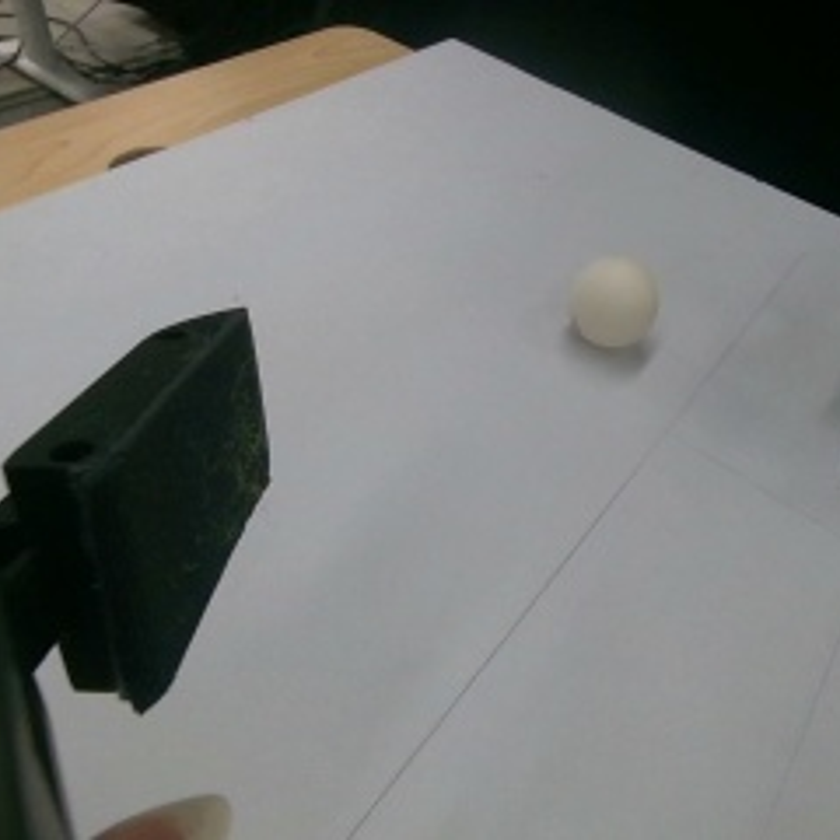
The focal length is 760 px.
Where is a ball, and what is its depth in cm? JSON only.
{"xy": [610, 306], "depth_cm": 32.1}
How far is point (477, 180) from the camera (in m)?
0.436
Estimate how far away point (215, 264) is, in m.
0.345
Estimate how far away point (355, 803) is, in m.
0.201
